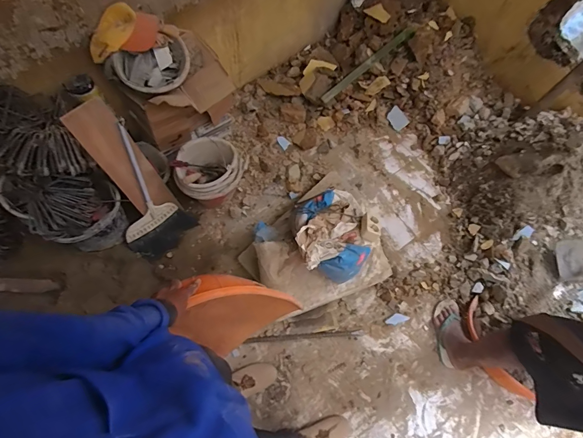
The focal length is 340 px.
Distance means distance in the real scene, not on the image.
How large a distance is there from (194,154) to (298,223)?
618 mm

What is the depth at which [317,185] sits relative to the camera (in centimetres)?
162.2

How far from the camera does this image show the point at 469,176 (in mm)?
1720

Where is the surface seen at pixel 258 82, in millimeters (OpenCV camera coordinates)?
(-184, -767, 1923)

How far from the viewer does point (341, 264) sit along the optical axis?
1128 millimetres

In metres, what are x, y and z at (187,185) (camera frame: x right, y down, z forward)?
(-0.428, -0.139, 1.408)

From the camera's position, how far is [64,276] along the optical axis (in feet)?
4.572

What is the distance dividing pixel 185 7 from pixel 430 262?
60.50 inches

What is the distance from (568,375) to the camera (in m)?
0.872

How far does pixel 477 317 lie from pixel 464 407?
363 millimetres

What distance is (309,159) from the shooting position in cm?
174.7

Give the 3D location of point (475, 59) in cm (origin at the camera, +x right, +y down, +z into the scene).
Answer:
(105.9, -91.6, 195.9)

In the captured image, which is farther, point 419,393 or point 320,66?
point 320,66

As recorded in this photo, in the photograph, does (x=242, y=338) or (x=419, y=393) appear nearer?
(x=242, y=338)

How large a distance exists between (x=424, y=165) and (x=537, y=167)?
0.496 meters

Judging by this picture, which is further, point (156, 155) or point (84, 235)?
point (156, 155)

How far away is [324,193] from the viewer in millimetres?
1272

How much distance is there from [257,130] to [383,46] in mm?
814

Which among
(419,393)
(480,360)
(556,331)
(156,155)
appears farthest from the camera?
(156,155)

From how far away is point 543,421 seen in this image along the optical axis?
0.956 m

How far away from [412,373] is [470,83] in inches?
62.63

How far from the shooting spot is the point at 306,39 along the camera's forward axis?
196.9 cm

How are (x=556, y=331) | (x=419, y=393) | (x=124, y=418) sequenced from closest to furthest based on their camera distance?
(x=124, y=418) → (x=556, y=331) → (x=419, y=393)
